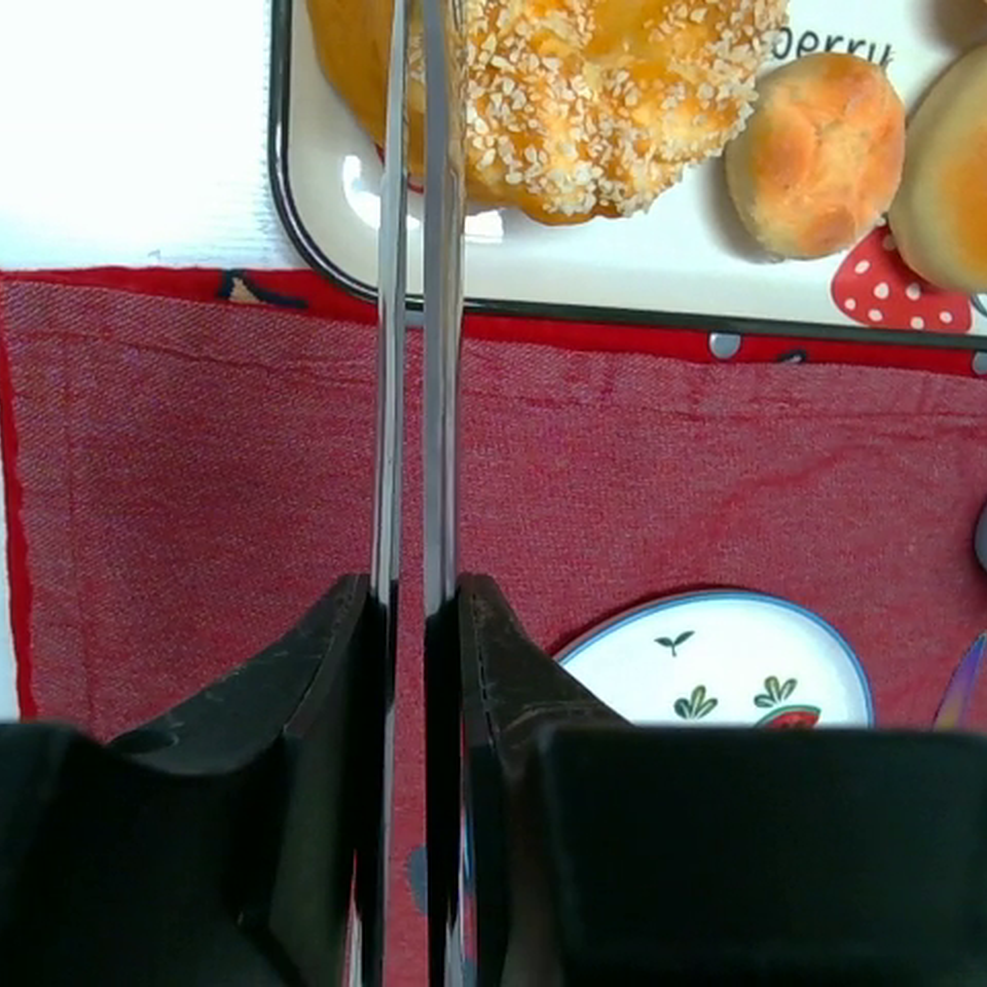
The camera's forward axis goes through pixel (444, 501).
Along the camera axes (x right, y down, z forward), how far is the small round bun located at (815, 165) from the camera in each direction? Give signed values in centimeters.
Answer: 12.6, -11.5, 27.3
